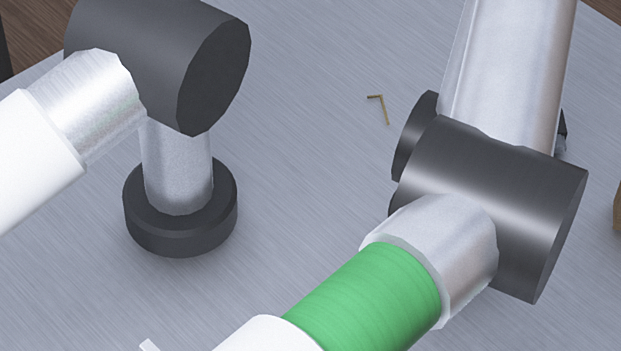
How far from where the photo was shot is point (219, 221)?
0.953 metres

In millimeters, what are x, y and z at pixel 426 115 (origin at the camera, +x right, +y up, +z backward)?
(85, 44, -883)

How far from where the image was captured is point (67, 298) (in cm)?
94.0

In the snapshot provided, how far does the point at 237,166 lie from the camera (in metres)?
1.034

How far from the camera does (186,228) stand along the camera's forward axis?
0.944m

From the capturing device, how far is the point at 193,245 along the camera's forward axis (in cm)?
95.3

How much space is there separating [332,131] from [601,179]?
23.6 cm

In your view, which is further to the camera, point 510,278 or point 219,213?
point 219,213

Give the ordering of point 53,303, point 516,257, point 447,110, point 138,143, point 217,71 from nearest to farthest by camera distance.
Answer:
point 516,257
point 217,71
point 447,110
point 53,303
point 138,143

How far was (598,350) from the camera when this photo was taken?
0.923m

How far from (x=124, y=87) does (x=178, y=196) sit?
0.304 meters

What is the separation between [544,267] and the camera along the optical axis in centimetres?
59.2

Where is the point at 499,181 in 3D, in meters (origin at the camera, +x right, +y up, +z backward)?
(0.093, -0.003, -0.596)

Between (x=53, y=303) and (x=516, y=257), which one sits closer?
(x=516, y=257)

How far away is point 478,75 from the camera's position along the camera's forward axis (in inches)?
25.59

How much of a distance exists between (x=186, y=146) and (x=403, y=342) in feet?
1.223

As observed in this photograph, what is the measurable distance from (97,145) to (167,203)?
303 mm
